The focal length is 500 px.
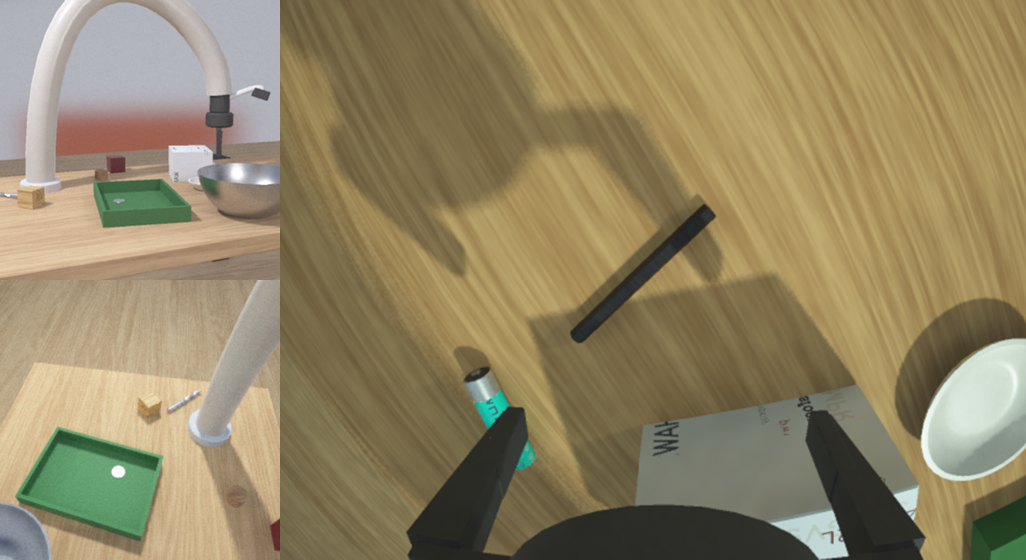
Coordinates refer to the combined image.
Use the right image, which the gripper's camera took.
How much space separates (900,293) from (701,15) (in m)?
0.141

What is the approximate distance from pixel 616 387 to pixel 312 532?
1.655 m

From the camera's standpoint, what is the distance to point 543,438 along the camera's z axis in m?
0.229

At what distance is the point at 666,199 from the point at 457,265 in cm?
9.3

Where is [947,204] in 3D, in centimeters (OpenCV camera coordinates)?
(12.5, -3.2, 18.6)

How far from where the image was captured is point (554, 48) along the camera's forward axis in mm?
175

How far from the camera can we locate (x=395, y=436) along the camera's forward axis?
0.235m

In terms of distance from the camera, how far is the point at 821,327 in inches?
8.09

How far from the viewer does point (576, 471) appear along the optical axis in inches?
9.24

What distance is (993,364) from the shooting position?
204mm

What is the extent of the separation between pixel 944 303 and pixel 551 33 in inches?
7.94

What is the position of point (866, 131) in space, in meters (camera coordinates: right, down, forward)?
(0.084, -0.059, 0.179)

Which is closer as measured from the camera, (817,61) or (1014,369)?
(817,61)

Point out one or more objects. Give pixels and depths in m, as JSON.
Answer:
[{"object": "box", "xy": [767, 465], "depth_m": 0.178}, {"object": "battery", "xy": [493, 404], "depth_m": 0.209}, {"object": "bowl", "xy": [987, 409], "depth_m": 0.212}]

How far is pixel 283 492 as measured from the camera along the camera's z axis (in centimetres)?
116.2

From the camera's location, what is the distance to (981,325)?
20.2 centimetres
